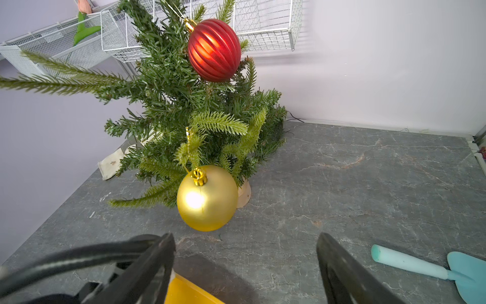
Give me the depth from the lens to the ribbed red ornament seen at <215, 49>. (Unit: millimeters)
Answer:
Approximately 165 millimeters.
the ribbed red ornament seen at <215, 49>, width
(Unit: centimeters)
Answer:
Around 5.3 centimeters across.
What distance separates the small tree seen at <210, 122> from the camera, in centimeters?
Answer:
19.9 centimeters, roughly.
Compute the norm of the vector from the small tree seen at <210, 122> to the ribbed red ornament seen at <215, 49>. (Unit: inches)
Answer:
They're about 2.8 inches apart.
